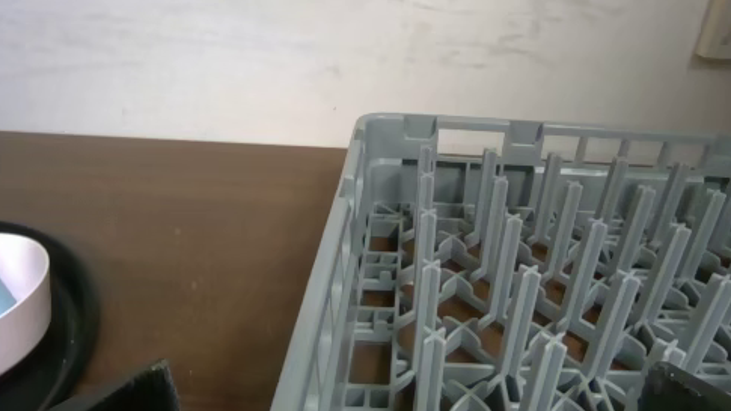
### Determine whether the surface at <318, 92> is positioned at a distance of less than 30 cm from the camera. (yes/no)
No.

### What's the depth of the surface at <264, 359> in this frame? Tell me briefly.
Roughly 32.3 cm.

### The surface at <608, 77> and the surface at <709, 319>: which of them is farther from the lens? Answer in a sentence.
It's the surface at <608, 77>.

### What's the camera depth reading for the surface at <178, 194>? Tell me briefly.
51.4 cm from the camera.

### So how far away from us is the surface at <165, 42> in this picture? Tell me briefly.
Approximately 58.1 cm.

### Could you check if the surface at <534, 73> is closer to the camera than 40 cm? (yes/no)
No.

